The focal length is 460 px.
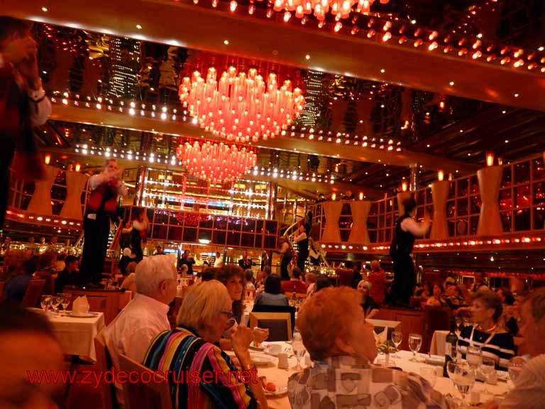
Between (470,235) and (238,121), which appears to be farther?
(470,235)

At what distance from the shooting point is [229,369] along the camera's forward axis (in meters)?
1.80

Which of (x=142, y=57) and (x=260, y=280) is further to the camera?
(x=260, y=280)

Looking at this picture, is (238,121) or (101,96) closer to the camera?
(238,121)

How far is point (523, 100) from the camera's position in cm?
870

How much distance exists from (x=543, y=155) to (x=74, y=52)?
10048 mm

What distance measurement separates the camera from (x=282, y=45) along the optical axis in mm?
7371

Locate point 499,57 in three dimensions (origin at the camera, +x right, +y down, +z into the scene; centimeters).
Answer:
(373, -240, 755)

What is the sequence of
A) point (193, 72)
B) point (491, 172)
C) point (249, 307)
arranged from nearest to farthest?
1. point (249, 307)
2. point (193, 72)
3. point (491, 172)

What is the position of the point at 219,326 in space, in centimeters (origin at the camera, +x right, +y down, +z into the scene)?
(-24, 55, 207)

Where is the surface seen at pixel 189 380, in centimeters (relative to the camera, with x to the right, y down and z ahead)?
(-32, 67, 176)

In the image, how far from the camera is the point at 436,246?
45.0ft

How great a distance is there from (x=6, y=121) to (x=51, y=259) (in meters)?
7.47

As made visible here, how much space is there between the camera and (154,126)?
12859 mm

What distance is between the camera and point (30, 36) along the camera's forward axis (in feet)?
4.30

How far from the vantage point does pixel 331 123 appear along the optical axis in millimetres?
11984

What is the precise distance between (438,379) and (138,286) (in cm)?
178

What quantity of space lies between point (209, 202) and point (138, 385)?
19.3 metres

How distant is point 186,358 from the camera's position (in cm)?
180

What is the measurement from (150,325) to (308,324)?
1091mm

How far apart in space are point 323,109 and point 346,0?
20.8ft

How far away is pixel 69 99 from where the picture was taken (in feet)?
38.2

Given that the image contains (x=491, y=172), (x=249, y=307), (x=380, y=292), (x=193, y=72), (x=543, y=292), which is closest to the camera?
(x=543, y=292)
